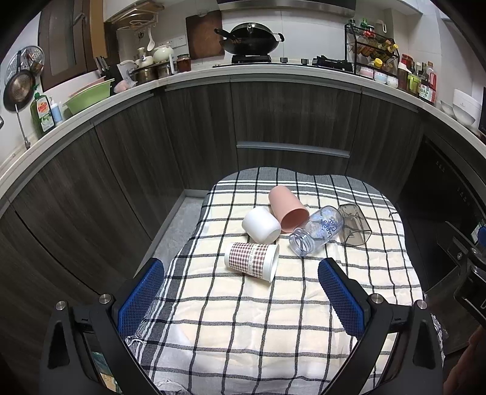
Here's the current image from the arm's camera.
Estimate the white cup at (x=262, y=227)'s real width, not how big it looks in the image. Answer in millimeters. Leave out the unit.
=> 82
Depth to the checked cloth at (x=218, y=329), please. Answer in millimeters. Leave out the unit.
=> 275
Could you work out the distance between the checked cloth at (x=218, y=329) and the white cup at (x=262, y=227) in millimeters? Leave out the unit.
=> 217
